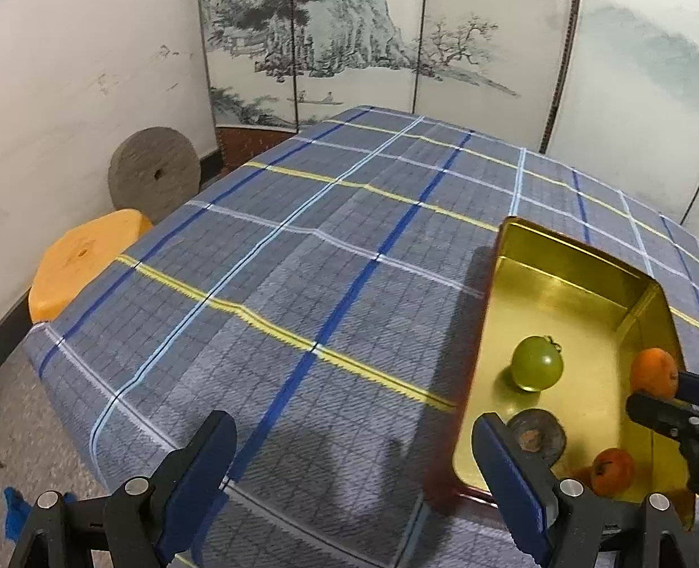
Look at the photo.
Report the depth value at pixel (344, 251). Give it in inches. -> ~12.1 inches
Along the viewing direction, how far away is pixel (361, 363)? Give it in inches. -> ~8.9 inches
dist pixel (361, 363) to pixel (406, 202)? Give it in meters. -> ~0.214 meters
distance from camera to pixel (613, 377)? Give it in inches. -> ~8.3 inches
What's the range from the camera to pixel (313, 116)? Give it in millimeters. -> ~1291 millimeters
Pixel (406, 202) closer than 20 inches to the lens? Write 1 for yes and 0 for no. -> 1
